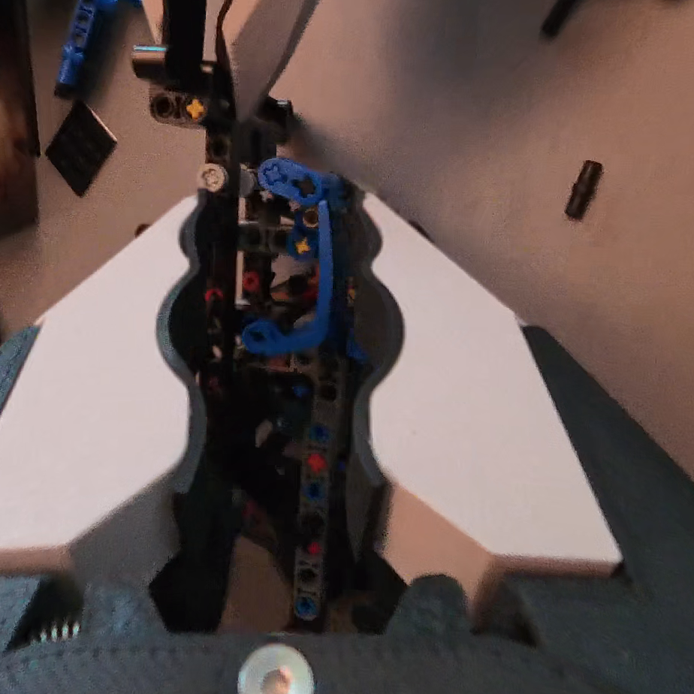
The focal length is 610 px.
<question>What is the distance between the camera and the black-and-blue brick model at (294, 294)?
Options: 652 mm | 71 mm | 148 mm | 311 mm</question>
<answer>148 mm</answer>
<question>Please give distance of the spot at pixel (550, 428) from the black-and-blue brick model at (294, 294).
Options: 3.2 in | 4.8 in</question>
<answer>3.2 in</answer>
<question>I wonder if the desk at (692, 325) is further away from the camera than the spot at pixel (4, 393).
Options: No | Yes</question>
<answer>Yes</answer>
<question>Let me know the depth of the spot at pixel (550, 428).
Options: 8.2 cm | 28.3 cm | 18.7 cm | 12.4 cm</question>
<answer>8.2 cm</answer>
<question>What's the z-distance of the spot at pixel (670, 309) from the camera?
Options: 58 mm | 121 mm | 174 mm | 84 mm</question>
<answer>174 mm</answer>
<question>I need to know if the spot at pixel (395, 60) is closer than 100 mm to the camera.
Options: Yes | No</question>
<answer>No</answer>
